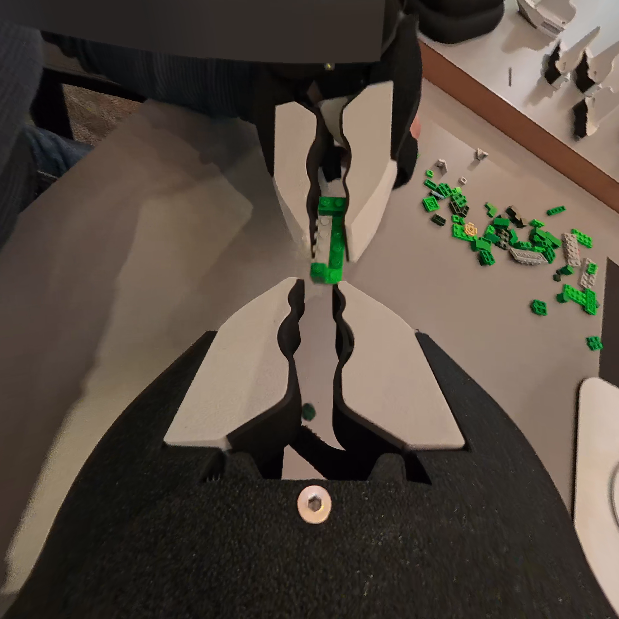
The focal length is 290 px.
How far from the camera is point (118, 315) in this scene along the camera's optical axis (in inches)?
8.70

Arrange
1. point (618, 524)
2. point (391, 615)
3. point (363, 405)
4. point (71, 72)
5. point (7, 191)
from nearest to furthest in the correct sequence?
1. point (391, 615)
2. point (363, 405)
3. point (7, 191)
4. point (618, 524)
5. point (71, 72)

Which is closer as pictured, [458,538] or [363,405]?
[458,538]

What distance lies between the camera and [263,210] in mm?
274

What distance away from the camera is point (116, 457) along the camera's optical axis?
0.062 metres

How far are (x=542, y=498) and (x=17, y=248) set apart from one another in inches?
12.29

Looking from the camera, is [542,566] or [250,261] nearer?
[542,566]

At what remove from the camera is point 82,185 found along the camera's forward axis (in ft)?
0.780

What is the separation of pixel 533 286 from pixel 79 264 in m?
0.457

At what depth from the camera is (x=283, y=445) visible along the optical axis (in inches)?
3.00

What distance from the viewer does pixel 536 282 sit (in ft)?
1.120

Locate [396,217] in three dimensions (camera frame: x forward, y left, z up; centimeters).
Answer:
(31.2, -9.7, 10.3)

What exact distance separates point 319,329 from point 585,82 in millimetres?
571

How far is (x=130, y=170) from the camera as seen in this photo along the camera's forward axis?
0.824ft

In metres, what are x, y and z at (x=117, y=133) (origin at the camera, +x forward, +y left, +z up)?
(0.257, 0.168, 0.156)

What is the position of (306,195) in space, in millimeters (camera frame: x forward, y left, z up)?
(162, 1, 65)

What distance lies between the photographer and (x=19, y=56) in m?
0.164

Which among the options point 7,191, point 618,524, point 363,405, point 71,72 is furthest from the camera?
point 71,72

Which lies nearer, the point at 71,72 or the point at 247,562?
the point at 247,562

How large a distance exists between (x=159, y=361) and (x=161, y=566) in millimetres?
198

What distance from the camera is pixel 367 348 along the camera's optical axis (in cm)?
8.8

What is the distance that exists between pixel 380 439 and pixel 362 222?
118mm

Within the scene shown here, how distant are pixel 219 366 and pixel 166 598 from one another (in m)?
0.048
